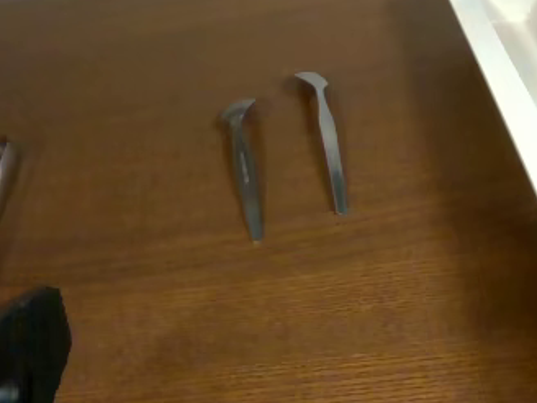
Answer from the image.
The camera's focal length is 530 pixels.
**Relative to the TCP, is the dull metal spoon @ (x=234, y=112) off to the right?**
No.

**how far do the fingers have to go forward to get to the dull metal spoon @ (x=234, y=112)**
27.0 centimetres.

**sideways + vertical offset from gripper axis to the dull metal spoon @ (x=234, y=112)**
6.2 centimetres to the left, 8.5 centimetres down.

